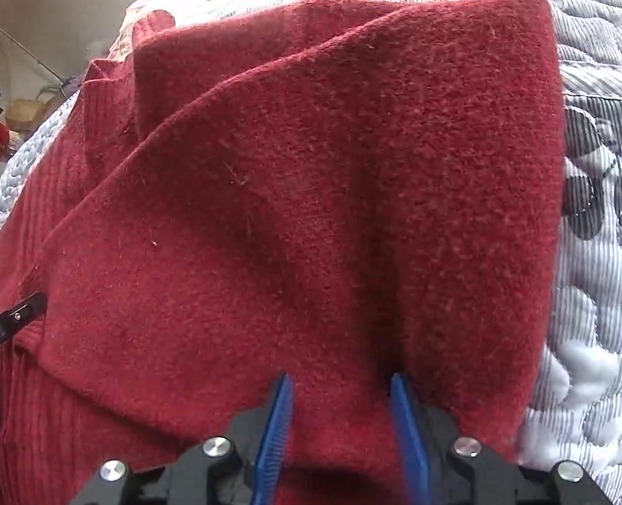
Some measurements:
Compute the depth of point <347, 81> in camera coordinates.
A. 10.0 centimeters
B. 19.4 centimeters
A.
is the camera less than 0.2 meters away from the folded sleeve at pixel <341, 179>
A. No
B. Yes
B.
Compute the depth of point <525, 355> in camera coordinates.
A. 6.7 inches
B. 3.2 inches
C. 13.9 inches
B.
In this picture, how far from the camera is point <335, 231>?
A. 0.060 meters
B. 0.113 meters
B.
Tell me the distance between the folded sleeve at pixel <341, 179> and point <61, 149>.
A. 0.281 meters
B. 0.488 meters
A.
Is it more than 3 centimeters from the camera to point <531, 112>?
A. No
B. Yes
B.
